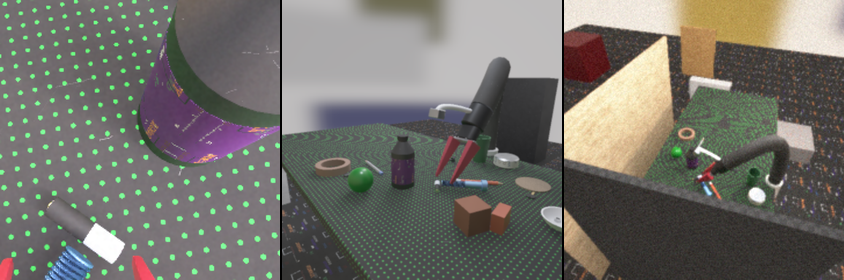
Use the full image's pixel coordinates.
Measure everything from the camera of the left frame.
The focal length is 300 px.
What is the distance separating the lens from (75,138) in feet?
0.649

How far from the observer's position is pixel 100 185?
0.630 ft

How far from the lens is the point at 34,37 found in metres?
0.213

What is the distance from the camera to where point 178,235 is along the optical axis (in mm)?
192

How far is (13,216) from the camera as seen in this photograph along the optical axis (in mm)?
179

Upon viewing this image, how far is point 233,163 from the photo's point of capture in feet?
0.685

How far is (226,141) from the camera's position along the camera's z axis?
14.0cm

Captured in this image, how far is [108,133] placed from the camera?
0.663 ft

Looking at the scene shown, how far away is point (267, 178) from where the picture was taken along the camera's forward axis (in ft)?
0.688
